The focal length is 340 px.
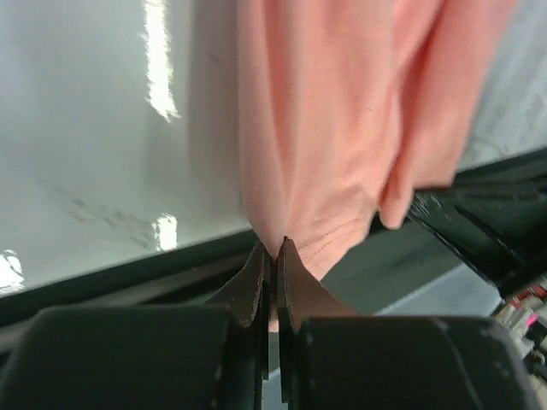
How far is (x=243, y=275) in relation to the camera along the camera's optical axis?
0.333 feet

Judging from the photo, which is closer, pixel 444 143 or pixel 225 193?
pixel 225 193

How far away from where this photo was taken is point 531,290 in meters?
0.189

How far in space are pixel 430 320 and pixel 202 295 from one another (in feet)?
0.528

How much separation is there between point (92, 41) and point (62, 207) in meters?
0.055

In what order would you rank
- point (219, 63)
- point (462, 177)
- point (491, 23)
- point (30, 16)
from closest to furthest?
point (30, 16) → point (219, 63) → point (491, 23) → point (462, 177)

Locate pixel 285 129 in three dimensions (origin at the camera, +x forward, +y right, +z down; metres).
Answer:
(0.136, 0.003, -0.031)

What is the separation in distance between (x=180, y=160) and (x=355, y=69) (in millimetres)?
84

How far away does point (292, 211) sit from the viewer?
6.12 inches

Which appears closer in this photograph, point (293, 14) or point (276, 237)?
point (293, 14)

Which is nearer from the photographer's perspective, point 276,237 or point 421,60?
point 276,237

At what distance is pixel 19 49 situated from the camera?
8.5cm

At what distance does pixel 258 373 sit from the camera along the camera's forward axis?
0.058 m

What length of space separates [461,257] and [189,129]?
183mm

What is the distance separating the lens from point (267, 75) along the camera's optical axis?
12.4cm

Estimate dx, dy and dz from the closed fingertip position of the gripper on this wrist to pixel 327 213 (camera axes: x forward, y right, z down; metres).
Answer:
(0.022, 0.027, -0.015)

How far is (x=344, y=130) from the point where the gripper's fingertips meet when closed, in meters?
0.064

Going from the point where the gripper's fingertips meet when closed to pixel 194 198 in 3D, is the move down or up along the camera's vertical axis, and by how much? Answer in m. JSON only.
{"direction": "up", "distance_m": 0.022}

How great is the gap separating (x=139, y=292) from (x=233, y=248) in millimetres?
49

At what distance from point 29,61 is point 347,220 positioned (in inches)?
5.83

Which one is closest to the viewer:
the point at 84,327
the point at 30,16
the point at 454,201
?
the point at 84,327

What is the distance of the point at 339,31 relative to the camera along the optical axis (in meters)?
0.134

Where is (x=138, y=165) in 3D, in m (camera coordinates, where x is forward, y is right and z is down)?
(0.119, -0.050, -0.015)

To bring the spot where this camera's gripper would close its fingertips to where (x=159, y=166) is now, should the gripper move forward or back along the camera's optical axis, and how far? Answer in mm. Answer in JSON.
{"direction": "back", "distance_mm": 25}

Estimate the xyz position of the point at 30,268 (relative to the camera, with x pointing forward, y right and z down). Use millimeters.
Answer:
(116, -87, 22)

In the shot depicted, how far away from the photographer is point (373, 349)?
31mm

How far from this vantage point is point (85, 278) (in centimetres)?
13.3
